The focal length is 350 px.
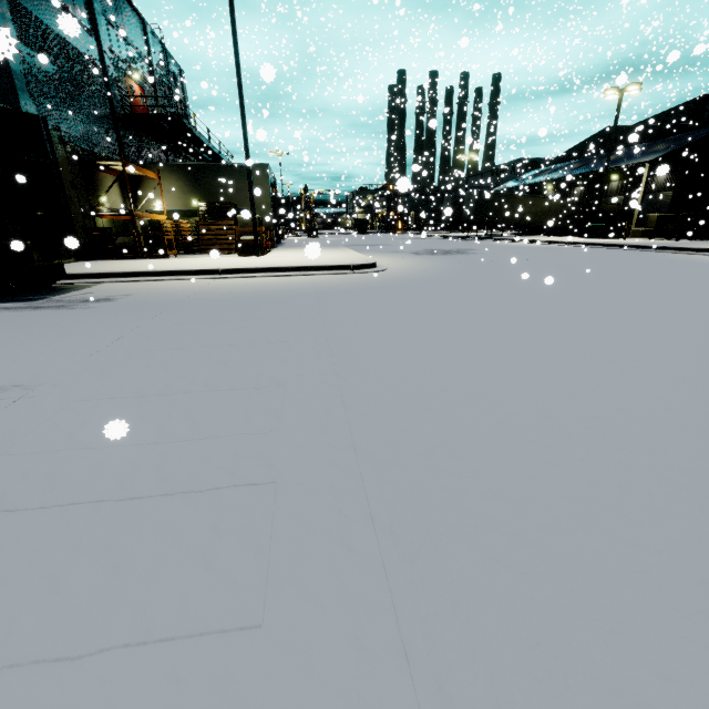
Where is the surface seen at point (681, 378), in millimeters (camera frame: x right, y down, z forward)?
(3153, 229, 3414)

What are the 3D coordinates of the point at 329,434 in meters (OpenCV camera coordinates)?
(-0.18, 0.59, 2.62)

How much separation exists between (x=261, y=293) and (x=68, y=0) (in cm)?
2044

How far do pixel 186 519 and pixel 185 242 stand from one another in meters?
22.4

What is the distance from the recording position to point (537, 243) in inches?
483

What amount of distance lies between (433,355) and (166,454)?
2.90 metres

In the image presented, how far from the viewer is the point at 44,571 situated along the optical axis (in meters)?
1.60

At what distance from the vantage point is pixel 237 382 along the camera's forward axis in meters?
3.51

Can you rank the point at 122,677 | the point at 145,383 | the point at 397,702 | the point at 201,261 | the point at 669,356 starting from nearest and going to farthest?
the point at 397,702
the point at 122,677
the point at 145,383
the point at 669,356
the point at 201,261

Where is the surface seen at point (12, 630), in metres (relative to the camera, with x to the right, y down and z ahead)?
(-1.31, 1.06, 1.36)

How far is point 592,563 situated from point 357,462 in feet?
4.24

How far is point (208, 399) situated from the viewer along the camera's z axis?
3172 mm

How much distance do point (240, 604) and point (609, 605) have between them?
1.48 m

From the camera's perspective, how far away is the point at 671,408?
9.45 feet

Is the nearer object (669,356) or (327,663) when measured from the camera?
(327,663)

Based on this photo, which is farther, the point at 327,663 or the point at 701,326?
the point at 701,326

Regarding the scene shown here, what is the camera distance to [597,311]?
606 cm

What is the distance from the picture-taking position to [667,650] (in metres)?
1.26

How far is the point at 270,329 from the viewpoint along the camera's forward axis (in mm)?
5352

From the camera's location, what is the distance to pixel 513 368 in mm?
3746

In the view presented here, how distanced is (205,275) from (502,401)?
10676 mm

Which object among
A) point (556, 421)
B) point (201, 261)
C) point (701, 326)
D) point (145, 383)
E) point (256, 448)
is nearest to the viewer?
point (256, 448)

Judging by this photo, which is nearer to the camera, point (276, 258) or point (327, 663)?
point (327, 663)
